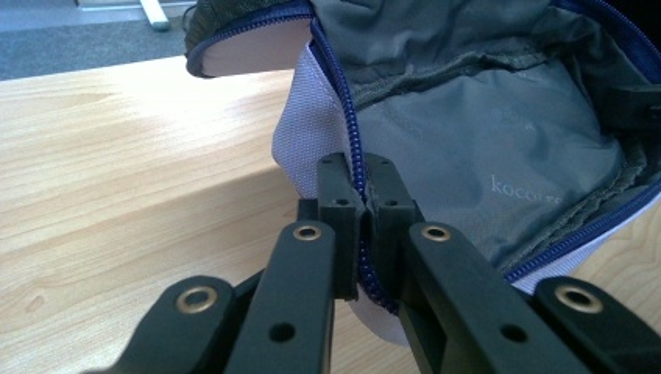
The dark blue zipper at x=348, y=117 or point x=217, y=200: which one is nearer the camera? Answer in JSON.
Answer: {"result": "dark blue zipper at x=348, y=117"}
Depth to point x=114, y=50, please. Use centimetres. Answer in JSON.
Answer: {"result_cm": 119.9}
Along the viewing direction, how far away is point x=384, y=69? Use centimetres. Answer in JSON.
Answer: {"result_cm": 18.1}
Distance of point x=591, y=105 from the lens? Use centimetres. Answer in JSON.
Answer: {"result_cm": 20.3}
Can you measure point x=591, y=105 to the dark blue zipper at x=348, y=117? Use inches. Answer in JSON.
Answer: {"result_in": 7.2}
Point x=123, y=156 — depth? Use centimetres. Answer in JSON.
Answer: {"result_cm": 25.7}
